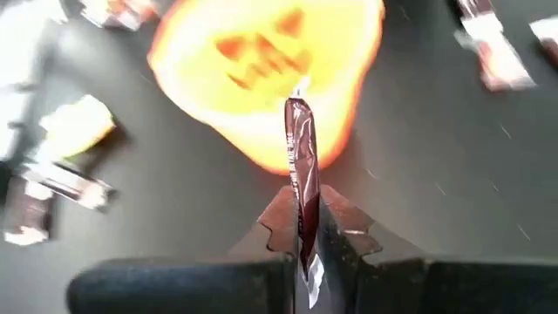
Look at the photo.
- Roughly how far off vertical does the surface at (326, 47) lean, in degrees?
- about 10°
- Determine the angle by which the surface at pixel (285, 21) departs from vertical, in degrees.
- about 9°
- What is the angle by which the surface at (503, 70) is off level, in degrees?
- about 15°
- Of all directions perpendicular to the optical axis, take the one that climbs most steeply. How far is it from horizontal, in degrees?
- about 29°
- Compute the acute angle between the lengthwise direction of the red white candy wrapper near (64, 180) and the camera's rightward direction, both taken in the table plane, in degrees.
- about 22°
